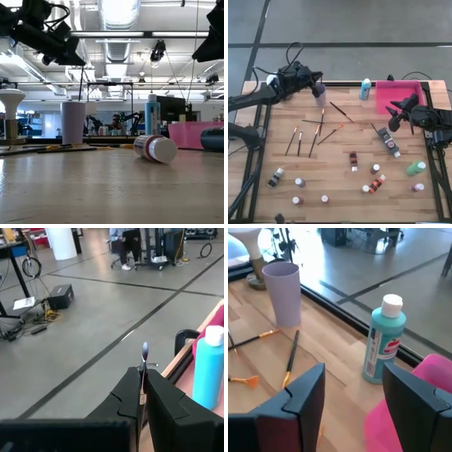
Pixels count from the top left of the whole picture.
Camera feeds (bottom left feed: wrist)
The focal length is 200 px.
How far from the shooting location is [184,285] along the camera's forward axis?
304.5cm

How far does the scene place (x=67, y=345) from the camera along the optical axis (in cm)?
223.6

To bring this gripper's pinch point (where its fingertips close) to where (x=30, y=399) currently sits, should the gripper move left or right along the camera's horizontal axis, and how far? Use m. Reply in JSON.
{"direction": "left", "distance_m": 0.676}

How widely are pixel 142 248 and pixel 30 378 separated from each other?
344.8 centimetres

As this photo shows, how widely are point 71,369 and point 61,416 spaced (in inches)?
19.74

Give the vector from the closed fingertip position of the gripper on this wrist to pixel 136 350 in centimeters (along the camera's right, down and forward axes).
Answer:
(22.3, 7.9, 183.1)

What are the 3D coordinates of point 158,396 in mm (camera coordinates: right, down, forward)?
(17, 21, 73)

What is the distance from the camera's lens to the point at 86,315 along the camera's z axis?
2.762m

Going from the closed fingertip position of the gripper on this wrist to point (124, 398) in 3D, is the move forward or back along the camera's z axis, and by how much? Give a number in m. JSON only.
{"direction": "back", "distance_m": 0.038}

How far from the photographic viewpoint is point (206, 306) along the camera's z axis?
7.835 feet

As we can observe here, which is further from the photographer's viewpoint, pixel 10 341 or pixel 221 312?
pixel 10 341

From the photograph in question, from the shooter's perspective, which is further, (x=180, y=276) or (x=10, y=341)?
(x=180, y=276)

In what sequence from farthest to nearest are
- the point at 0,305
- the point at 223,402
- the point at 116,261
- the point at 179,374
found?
1. the point at 116,261
2. the point at 0,305
3. the point at 179,374
4. the point at 223,402

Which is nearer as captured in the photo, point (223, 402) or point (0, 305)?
point (223, 402)

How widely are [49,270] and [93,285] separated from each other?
189.9cm

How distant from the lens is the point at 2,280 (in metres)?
4.503

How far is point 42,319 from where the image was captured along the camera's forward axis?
9.451ft

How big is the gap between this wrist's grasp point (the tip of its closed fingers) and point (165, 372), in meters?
0.371

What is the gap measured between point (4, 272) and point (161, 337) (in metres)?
4.387

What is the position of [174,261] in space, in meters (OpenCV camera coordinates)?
(1.262, -1.570, 3.957)

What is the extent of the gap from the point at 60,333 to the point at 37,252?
17.486 feet

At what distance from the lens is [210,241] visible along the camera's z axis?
16.074 feet

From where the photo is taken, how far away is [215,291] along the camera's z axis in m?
2.702

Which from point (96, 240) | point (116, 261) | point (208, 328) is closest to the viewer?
point (208, 328)

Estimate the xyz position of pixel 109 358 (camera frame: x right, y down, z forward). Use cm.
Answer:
(-2.4, 17.4, 191.4)

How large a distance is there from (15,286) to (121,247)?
2.231 metres

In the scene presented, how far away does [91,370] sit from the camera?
1815mm
